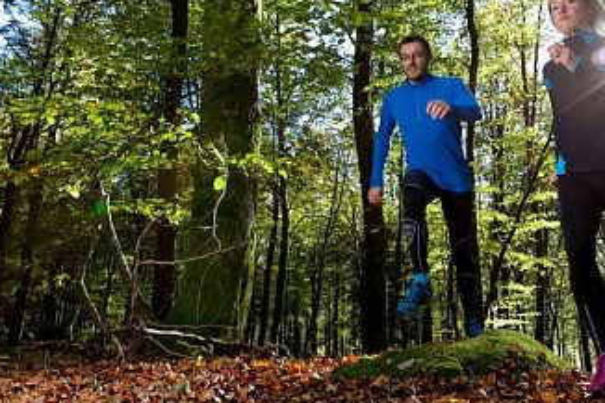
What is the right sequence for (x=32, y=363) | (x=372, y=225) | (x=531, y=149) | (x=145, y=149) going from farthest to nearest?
(x=531, y=149)
(x=372, y=225)
(x=32, y=363)
(x=145, y=149)

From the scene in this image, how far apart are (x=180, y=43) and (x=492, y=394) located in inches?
184

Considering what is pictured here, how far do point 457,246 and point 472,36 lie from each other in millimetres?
5487

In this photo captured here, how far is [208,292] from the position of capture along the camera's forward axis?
667 cm

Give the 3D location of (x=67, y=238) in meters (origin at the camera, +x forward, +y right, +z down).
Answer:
(19.36, -6.44, 0.89)

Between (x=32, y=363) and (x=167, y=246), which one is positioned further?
(x=167, y=246)

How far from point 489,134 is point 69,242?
13446mm

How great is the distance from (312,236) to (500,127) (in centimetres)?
1792

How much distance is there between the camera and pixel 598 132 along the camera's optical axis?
347 cm

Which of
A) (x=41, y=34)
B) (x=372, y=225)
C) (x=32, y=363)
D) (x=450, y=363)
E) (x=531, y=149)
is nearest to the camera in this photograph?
(x=450, y=363)

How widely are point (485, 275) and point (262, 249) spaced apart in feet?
49.2

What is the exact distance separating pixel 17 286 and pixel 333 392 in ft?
73.7

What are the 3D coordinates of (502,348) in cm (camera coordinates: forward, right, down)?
(521, 182, 132)

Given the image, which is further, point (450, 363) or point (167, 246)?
point (167, 246)

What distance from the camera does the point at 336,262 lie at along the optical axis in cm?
3478

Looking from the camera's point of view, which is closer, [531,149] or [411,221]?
[411,221]

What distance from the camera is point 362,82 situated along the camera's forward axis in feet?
42.6

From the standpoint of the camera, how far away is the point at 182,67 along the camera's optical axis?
6.55 meters

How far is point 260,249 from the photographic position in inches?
1294

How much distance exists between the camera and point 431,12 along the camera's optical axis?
481 inches

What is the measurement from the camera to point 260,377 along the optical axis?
16.8 ft

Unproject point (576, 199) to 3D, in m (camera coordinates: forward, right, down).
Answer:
(3.61, 1.81, 0.00)

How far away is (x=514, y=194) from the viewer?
635 inches
